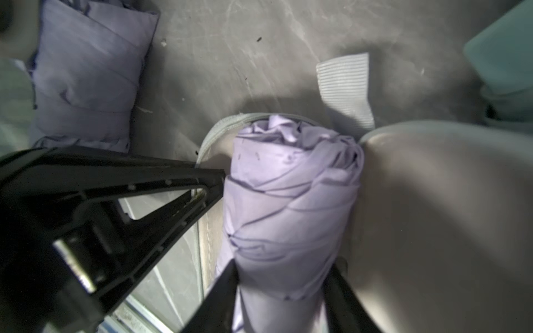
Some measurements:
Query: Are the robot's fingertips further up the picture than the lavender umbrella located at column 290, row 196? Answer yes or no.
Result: no
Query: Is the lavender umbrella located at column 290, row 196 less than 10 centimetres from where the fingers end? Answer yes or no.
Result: yes
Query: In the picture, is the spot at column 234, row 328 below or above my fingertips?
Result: below
